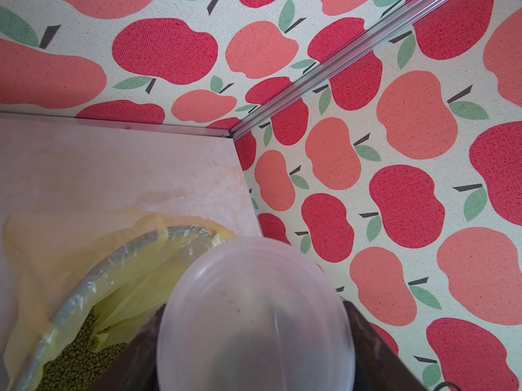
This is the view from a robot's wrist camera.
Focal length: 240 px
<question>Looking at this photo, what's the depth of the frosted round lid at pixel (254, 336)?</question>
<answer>8 cm.</answer>
